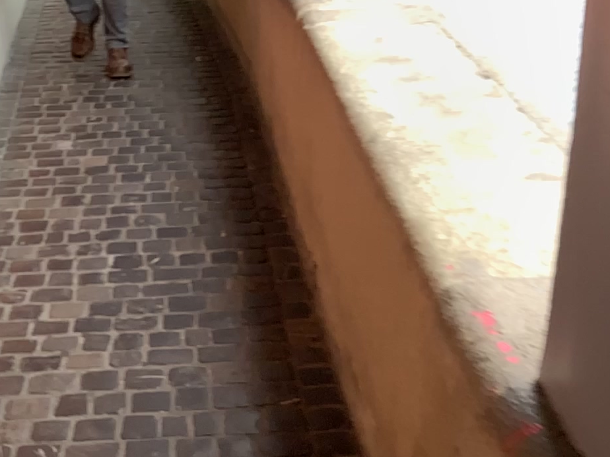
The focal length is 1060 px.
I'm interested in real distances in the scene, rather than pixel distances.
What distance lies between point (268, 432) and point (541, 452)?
3.92 ft

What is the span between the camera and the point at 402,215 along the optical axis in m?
1.86

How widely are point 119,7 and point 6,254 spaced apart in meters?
2.03

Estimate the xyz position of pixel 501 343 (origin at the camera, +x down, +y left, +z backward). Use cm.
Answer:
(16, -26, -145)

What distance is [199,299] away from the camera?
294cm

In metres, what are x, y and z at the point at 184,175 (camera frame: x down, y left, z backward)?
(-0.19, 0.43, -3.79)

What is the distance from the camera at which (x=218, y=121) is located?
430 centimetres

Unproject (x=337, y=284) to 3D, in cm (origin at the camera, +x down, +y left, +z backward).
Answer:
(13, -7, -239)

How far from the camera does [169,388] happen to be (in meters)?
2.52

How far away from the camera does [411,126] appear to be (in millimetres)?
2235

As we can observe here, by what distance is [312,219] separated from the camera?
111 inches

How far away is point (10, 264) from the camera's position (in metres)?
3.14

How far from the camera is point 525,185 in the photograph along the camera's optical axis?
1.96m

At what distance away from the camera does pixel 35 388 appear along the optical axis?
8.24 feet
